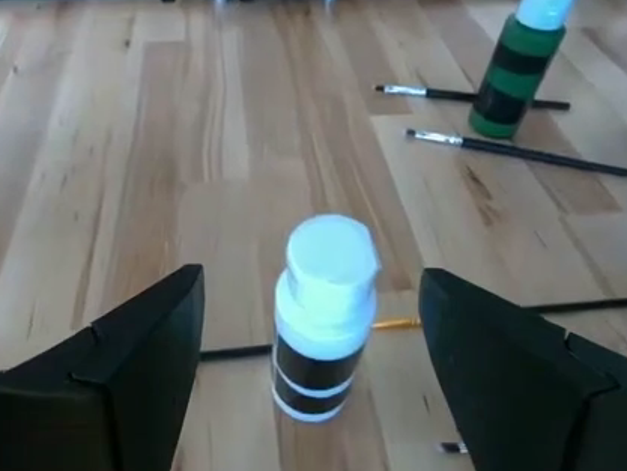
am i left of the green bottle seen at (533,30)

Yep.

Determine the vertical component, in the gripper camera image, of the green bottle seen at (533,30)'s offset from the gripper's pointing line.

Up: 5.9 cm.

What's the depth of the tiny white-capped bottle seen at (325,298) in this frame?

Around 13.9 cm.

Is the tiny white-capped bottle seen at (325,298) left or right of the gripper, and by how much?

Right: 0.5 cm.

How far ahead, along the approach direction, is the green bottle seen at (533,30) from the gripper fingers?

Around 19.9 cm.

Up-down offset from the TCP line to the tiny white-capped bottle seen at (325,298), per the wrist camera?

Down: 1.5 cm.

